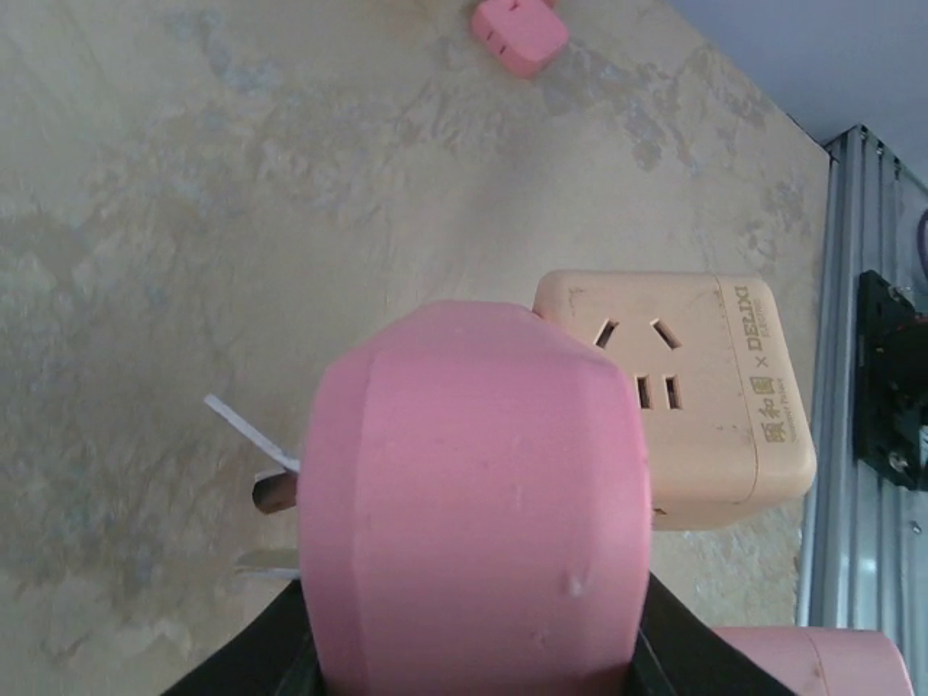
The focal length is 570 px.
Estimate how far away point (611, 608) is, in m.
0.060
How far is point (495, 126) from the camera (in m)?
0.368
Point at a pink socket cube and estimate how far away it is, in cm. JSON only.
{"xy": [474, 492], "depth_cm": 5.9}
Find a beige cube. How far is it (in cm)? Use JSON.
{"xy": [698, 340], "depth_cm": 12.9}
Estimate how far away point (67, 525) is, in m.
0.199
